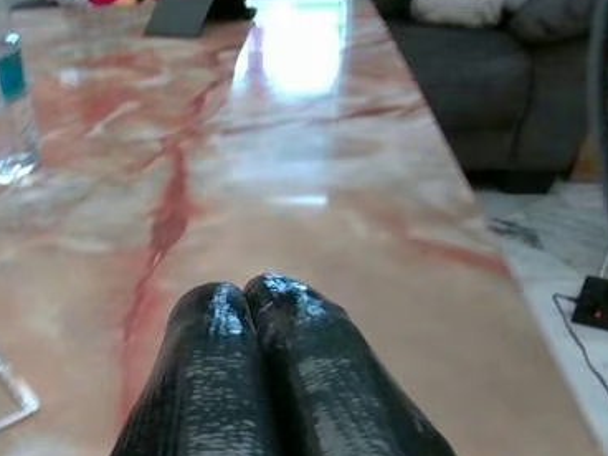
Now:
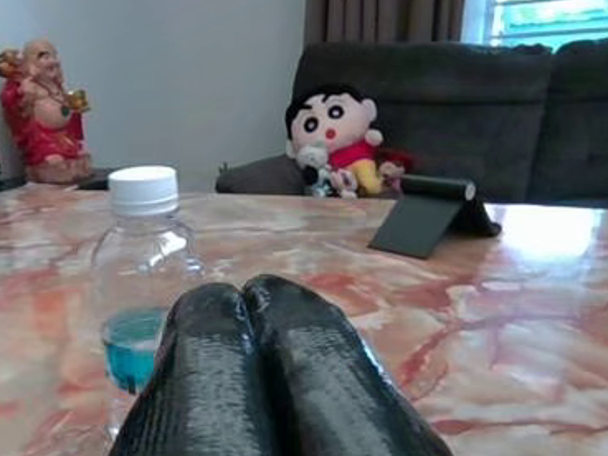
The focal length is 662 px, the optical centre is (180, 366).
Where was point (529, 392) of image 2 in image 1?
[289, 107]
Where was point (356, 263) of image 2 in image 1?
[136, 47]
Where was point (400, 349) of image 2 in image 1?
[185, 95]
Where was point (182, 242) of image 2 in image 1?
out of view
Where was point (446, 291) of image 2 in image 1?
[217, 57]
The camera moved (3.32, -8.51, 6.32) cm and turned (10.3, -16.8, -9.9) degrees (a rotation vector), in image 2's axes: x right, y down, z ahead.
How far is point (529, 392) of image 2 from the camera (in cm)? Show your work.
Same point in image 1: (289, 107)
Lens distortion: small
With the camera's turn undone = (289, 107) rotated by (-10.3, 16.8, 9.9) degrees = (530, 258)
Shift in y = 258 - 392 = -134 px
Pixels from centre = 258 - 366 = -108 px
Depth = (focal length · move down - pixels from centre · move ahead) / shift = (662 · (-8.51) - (-108) · 6.32) / (-134) = (-5633.62 - (-682.56)) / (-134) = -4951.06 / (-134) = 36.9 cm
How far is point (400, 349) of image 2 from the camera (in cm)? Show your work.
Same point in image 1: (185, 95)
Lens distortion: small
With the camera's turn undone = (185, 95) rotated by (-10.3, 16.8, 9.9) degrees = (416, 237)
Shift in y = 237 - 349 = -112 px
Pixels from centre = 237 - 366 = -129 px
Depth = (focal length · move down - pixels from centre · move ahead) / shift = (662 · (-8.51) - (-129) · 6.32) / (-112) = (-5633.62 - (-815.28)) / (-112) = -4818.34 / (-112) = 43.0 cm
